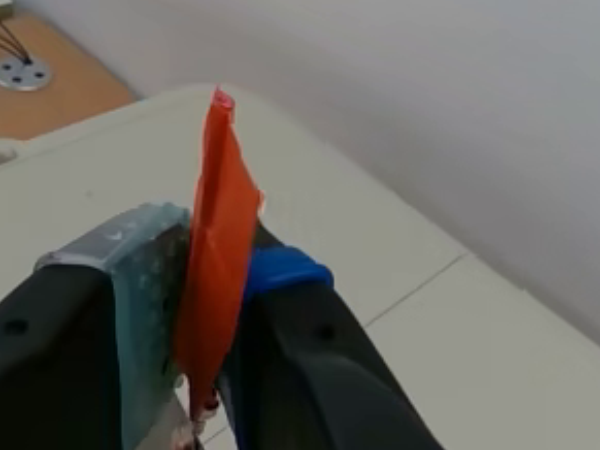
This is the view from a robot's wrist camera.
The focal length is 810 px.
> Identify the one closer to the camera: the surface at (x=598, y=358) or the surface at (x=137, y=71).
surface at (x=598, y=358)
> Now find how far the surface at (x=155, y=320) is from the surface at (x=559, y=116). (Unit: m) Leave out the unit.
0.628
> what is distance of the surface at (x=155, y=320) to the camera
(Unit: m) Leave out the unit.
0.116
> What's the depth of the surface at (x=446, y=372) in this frame? (Unit: m) Leave out the unit.
0.534
> Depth-wise, which is further back, the surface at (x=572, y=250) or the surface at (x=93, y=320)?
surface at (x=572, y=250)
> How far into the scene is the surface at (x=559, y=116), counting from the camera? (Unit: m) Leave out the unit.
0.688
> Tell me the distance between the surface at (x=93, y=320) and the surface at (x=137, y=71). (Unit: m) Leave out the unit.
0.989
